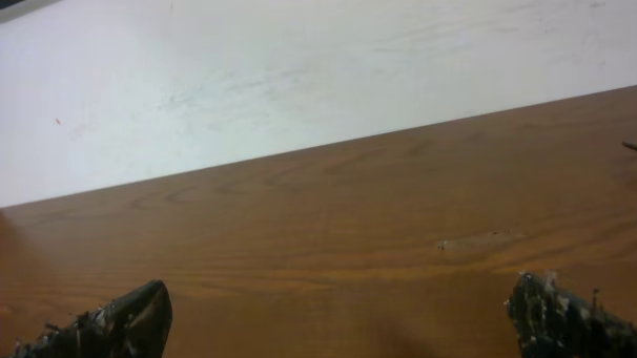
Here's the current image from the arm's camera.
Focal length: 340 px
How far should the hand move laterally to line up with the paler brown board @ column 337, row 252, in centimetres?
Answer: Right 0.3 centimeters
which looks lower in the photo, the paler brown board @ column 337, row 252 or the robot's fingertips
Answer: The robot's fingertips
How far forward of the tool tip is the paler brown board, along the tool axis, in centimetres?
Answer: 24.0 centimeters
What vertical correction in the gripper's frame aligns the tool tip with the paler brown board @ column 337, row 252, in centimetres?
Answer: Down 15.0 centimeters
